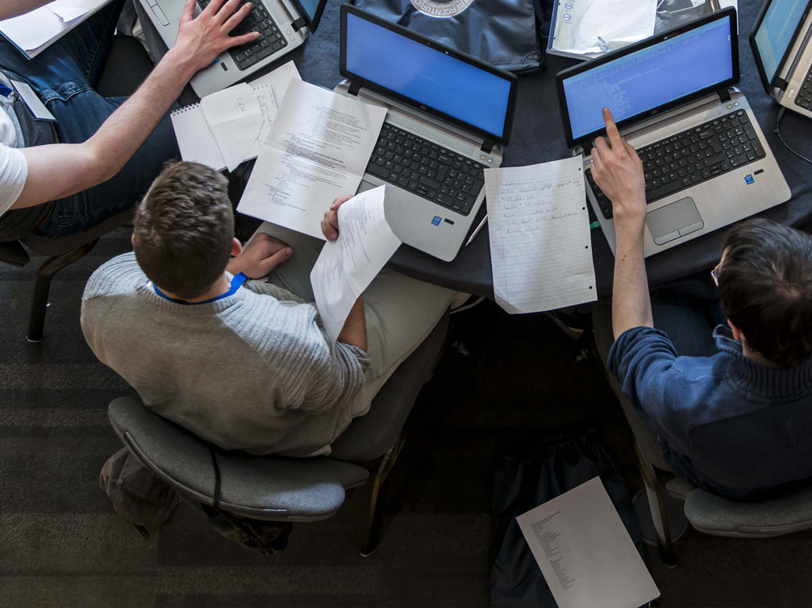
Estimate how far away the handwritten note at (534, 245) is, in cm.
199.1
